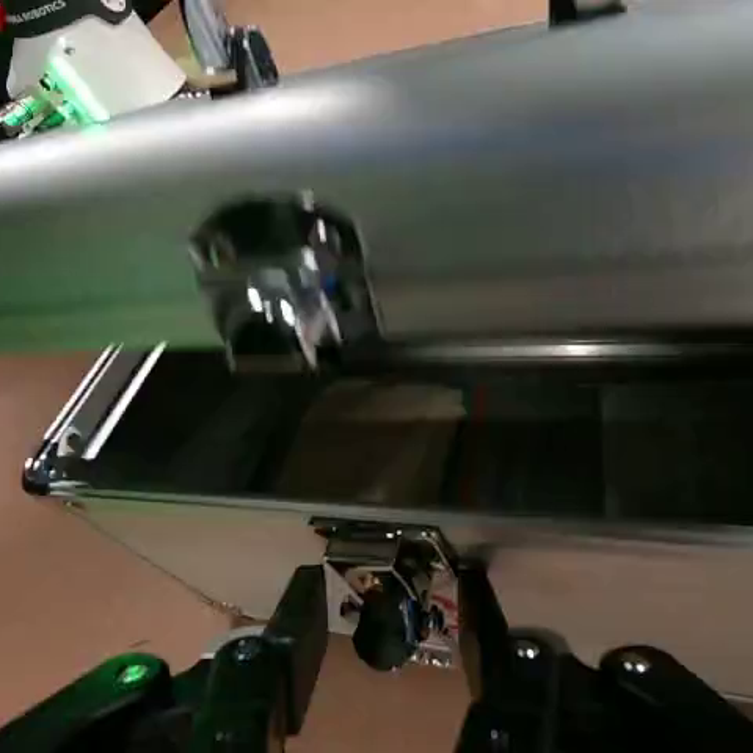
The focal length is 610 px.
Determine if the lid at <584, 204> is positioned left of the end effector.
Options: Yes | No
No
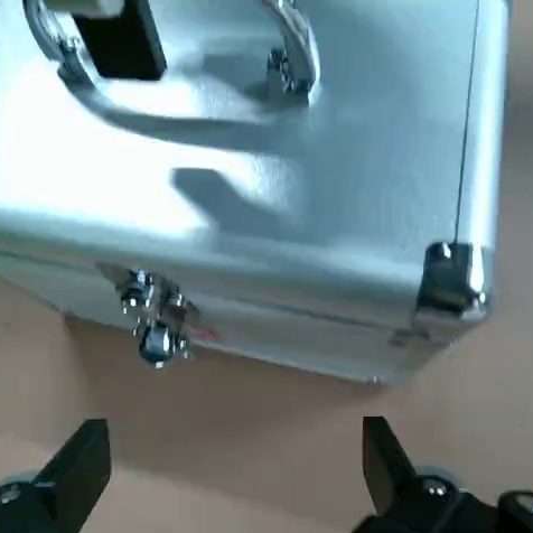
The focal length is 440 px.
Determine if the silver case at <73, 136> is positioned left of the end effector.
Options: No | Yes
Yes
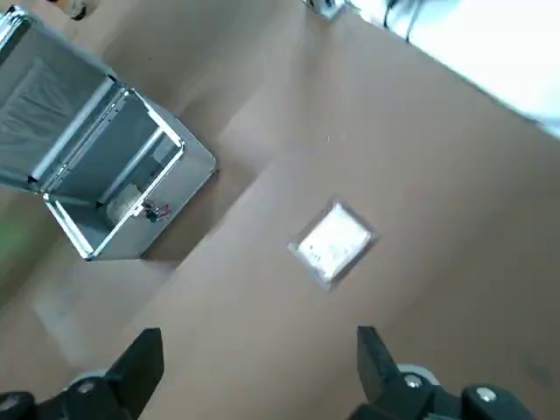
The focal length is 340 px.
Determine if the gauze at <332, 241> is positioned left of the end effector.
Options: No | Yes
No
